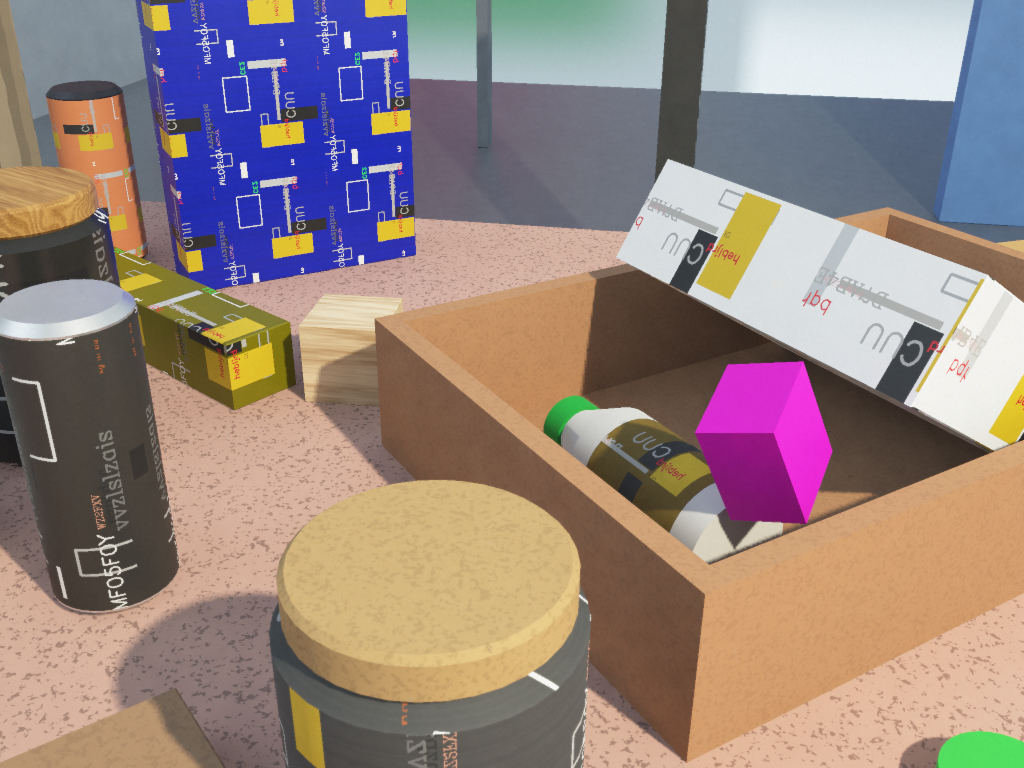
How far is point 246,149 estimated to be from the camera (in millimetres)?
739

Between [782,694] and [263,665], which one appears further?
[263,665]

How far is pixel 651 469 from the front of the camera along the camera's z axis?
0.45 metres

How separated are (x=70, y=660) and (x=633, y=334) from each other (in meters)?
0.35

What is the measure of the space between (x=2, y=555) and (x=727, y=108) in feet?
14.70

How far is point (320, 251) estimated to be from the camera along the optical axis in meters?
0.80

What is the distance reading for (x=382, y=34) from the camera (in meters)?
0.75

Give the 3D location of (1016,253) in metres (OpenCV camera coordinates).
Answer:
(0.304, -0.079, 0.630)

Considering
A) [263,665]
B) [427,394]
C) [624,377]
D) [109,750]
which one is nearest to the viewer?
[109,750]

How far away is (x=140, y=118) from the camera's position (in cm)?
437.0

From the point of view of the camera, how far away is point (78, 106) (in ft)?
2.45

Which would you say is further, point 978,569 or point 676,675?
point 978,569

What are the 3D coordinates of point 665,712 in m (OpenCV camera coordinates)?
(0.055, 0.118, 0.377)

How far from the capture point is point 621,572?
0.38 metres

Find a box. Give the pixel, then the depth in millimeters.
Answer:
(842, 300), 455 millimeters

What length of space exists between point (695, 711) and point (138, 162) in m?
3.78

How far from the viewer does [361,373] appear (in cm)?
60.1

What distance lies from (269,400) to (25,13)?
4324 millimetres
